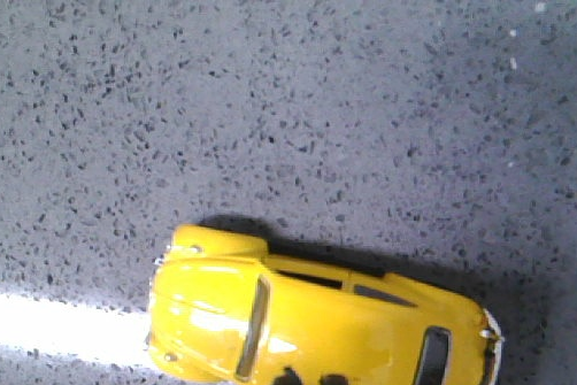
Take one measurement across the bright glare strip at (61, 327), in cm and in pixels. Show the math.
Real size ≈ 1.8 cm
Opposite edges: (57, 355), (65, 303)
Apparent size = √((65 − 57)² + (355 − 303)²) = 53 px
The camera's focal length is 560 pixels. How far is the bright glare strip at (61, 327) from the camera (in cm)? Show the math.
Distance from the camera = focal length × real size / apparent size = 560 × 1.8 / 53 = 19.0 cm
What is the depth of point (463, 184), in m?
0.181
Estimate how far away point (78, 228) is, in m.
0.190
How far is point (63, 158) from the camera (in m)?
0.189
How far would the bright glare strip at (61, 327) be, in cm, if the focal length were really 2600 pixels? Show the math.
Distance from the camera = focal length × real size / apparent size = 2600 × 1.8 / 53 = 88.3 cm
